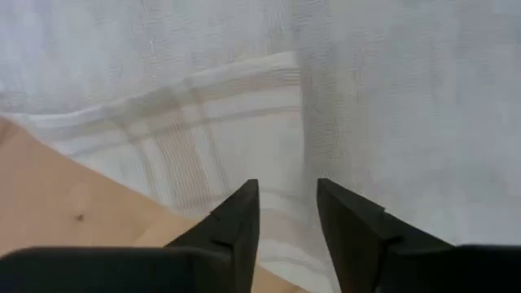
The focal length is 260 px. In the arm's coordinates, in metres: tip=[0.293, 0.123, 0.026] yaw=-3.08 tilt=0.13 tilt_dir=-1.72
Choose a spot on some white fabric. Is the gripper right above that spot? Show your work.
White fabric: at (409, 67)
Where the gripper would land: (281, 175)
Gap right in the image: about 0.059 m
Gap up in the image: about 0.052 m
Image right, in the arm's axes = (cos(yaw), sin(yaw)) = (cos(-3.08), sin(-3.08)) = (-0.998, -0.062)
Image up, in the arm's axes = (-sin(yaw), cos(yaw)) = (0.062, -0.998)
Move = gap right * image right + gap up * image up = 0.059 * (-0.998, -0.062) + 0.052 * (0.062, -0.998) = (-0.056, -0.056) m
Target = tip + move = (0.293, 0.123) + (-0.056, -0.056) = (0.237, 0.067) m
Length of the move = sqrt((-0.056)^2 + (-0.056)^2) = 0.079 m
Lined up (within 0.02 m)? 0.079 >= 0.02, so no
